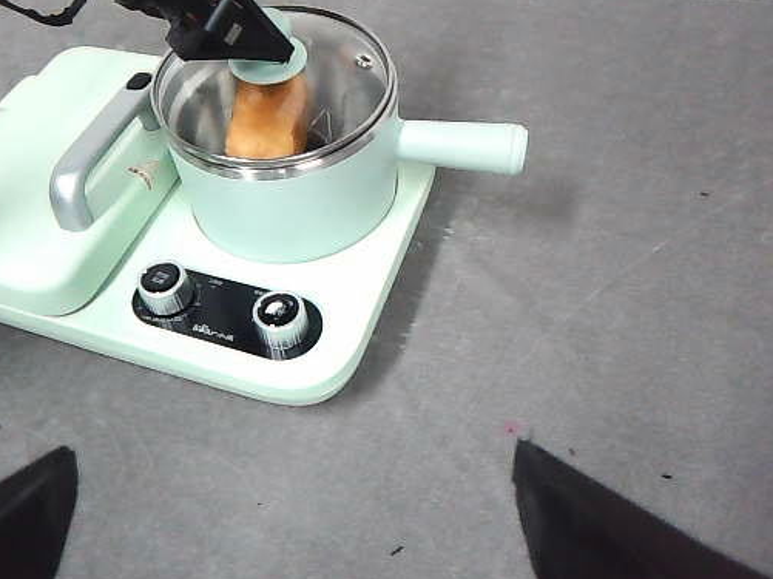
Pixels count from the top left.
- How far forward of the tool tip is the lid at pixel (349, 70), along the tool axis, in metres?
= 0.391
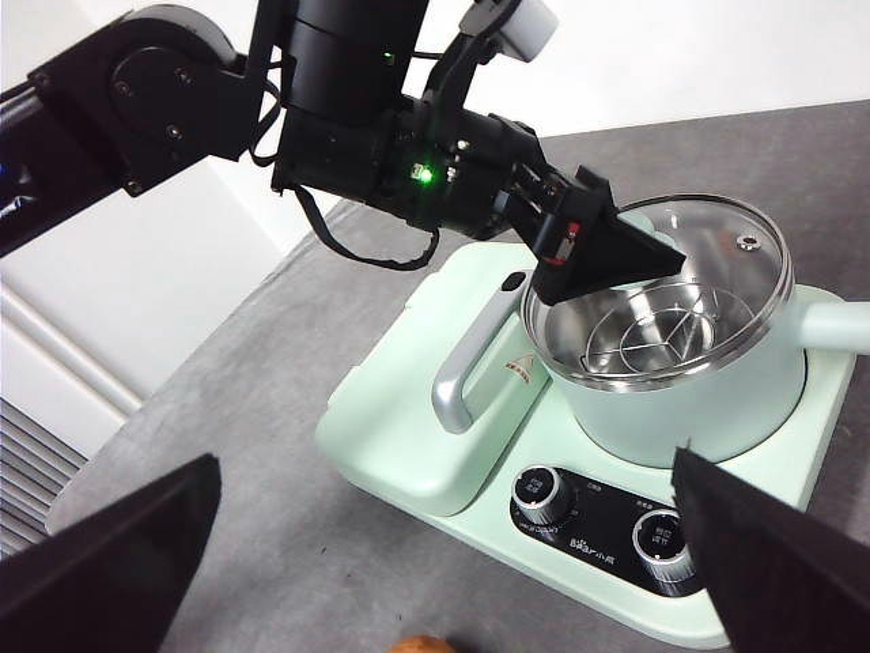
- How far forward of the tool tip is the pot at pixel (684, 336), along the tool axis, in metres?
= 0.250
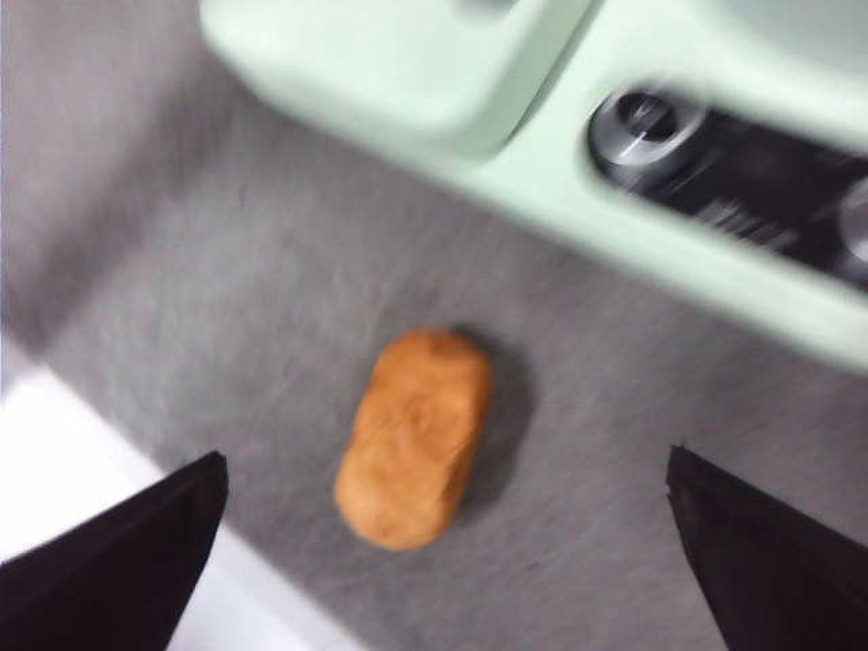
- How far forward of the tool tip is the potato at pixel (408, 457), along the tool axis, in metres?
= 0.101
